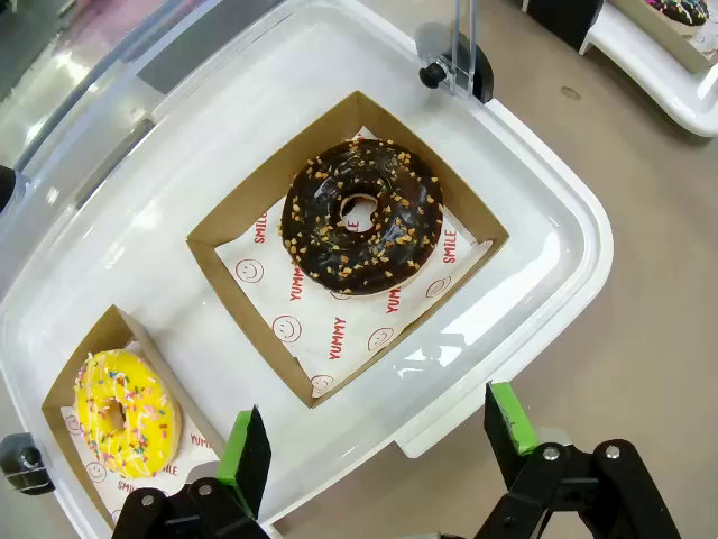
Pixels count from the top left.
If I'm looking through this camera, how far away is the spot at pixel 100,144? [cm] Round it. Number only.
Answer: 26
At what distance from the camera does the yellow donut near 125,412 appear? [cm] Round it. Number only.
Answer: 24
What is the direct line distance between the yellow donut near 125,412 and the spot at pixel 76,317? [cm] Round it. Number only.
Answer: 10
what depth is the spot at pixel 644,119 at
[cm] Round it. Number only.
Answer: 23
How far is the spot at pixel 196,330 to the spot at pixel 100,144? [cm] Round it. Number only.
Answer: 17
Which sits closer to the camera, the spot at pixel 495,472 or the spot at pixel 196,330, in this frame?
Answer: spot at pixel 495,472
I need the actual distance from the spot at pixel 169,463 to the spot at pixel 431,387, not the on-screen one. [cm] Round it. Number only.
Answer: 19
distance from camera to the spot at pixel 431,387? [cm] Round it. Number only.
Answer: 23
